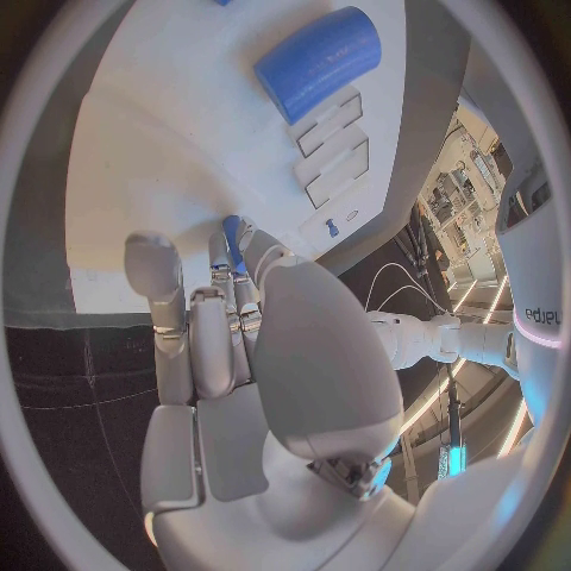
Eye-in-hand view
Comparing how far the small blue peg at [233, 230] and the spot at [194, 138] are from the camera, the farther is the small blue peg at [233, 230].
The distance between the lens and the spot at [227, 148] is 0.09 metres.
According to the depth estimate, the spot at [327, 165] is 0.12 metres from the camera.
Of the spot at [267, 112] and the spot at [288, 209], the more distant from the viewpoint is the spot at [288, 209].
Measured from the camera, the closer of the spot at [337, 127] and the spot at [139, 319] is the spot at [337, 127].
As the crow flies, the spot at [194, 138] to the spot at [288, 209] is 0.12 metres.
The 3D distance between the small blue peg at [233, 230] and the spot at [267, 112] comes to 0.08 metres.
